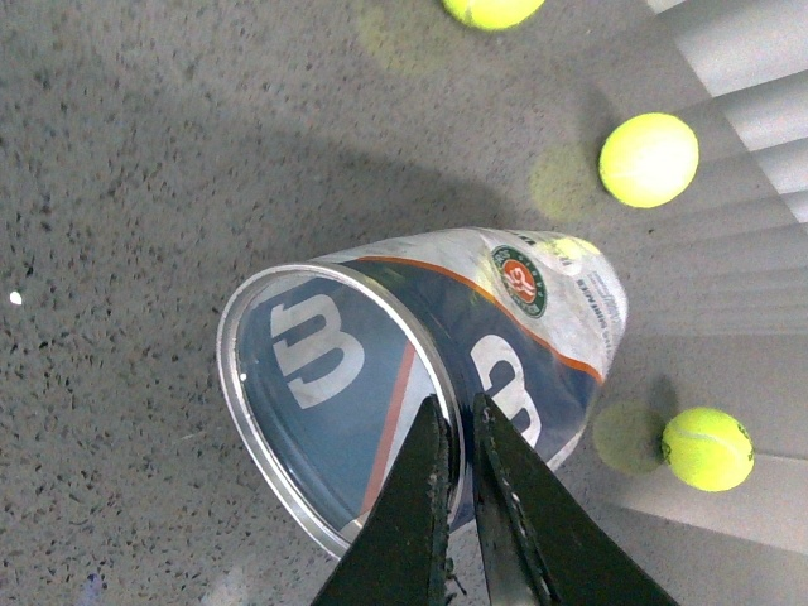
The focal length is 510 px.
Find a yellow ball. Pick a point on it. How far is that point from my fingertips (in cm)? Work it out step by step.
Where the fingertips would meet: pixel (447, 416), depth ~ 10.2 cm
Yellow ball: pixel (649, 157), depth ~ 35.1 cm
Forward = object depth - fingertip depth = 35.1 - 10.2 = 24.9 cm
Right of the fingertips ~ 16.4 cm
Down from the fingertips ~ -12.9 cm
Distance = sqrt(forward**2 + right**2 + down**2) = sqrt(24.9**2 + 16.4**2 + (-12.9)**2) = 32.5 cm
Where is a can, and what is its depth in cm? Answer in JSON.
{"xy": [335, 344], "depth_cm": 15.1}
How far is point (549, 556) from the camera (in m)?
0.06
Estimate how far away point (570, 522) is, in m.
0.07
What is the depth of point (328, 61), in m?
0.22
